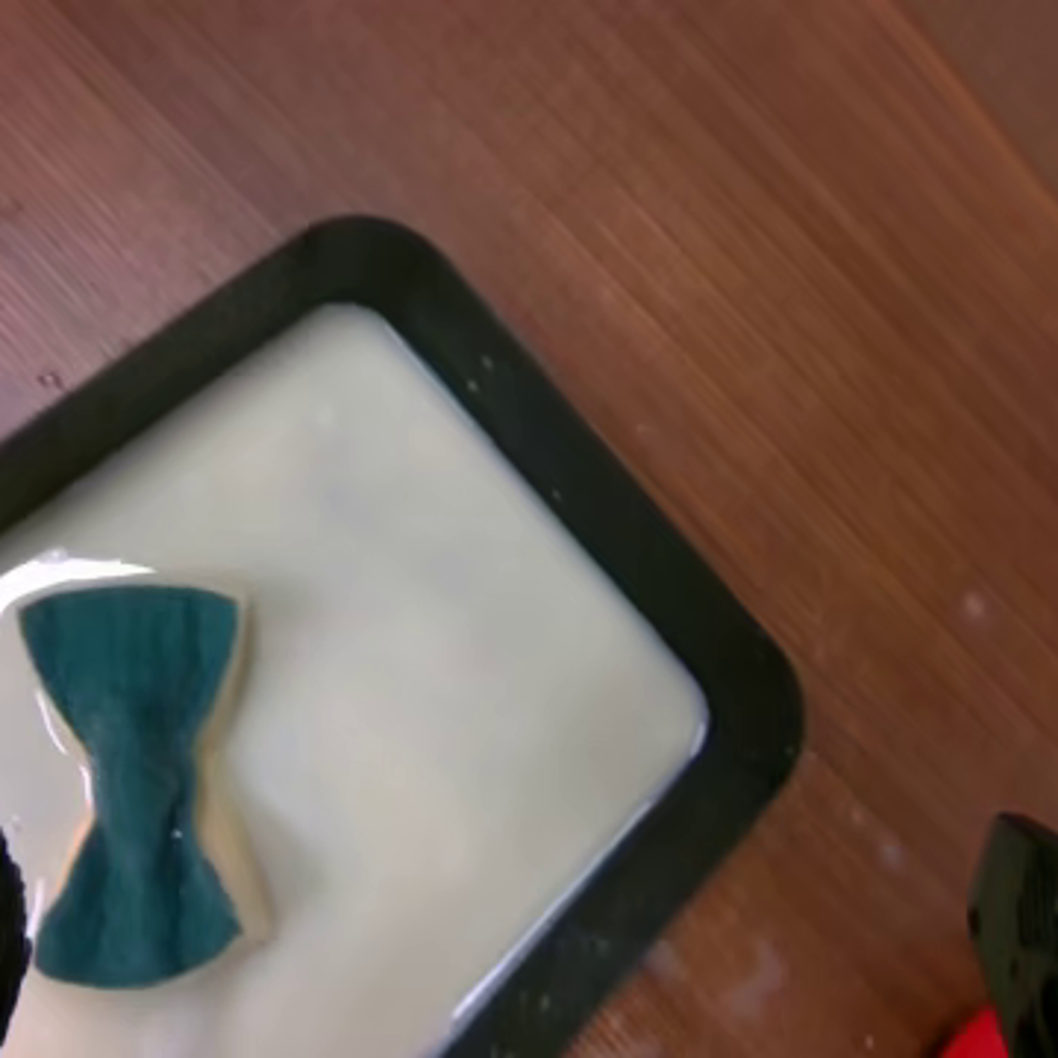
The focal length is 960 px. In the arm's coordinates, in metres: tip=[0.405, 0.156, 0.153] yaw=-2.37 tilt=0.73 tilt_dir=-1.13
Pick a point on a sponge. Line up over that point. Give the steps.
Sponge: pixel (133, 645)
Going straight down, the gripper lands at: (314, 798)
Gap right in the picture ≈ -0.046 m
Gap up in the picture ≈ 0.035 m
Picture right, in the arm's axes = (cos(yaw), sin(yaw)) = (cos(-2.37), sin(-2.37)) = (-0.717, -0.697)
Picture up, in the arm's axes = (-sin(yaw), cos(yaw)) = (0.697, -0.717)
Move = gap right * picture right + gap up * picture up = -0.046 * (-0.717, -0.697) + 0.035 * (0.697, -0.717) = (0.057, 0.007) m
Target = tip + move = (0.405, 0.156) + (0.057, 0.007) = (0.462, 0.163) m
Distance to move = sqrt(0.057^2 + 0.007^2) = 0.057 m
Lined up to begin with (within 0.02 m)? 0.057 >= 0.02, so no
